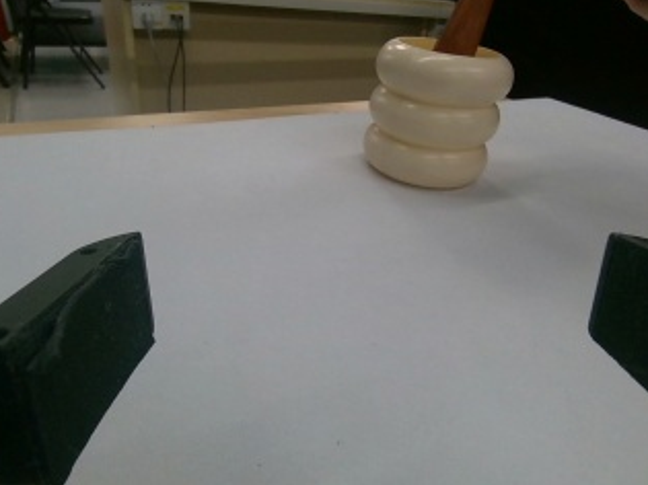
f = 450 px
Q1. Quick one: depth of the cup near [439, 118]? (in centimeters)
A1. 32.2 cm.

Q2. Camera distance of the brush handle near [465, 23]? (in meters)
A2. 0.323 m.

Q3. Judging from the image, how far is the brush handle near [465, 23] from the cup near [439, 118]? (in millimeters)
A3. 72 mm.

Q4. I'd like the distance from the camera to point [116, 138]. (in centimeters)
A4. 37.8 cm.

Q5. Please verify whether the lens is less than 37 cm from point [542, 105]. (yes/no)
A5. No.

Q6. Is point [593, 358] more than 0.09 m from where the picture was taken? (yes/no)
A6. Yes.

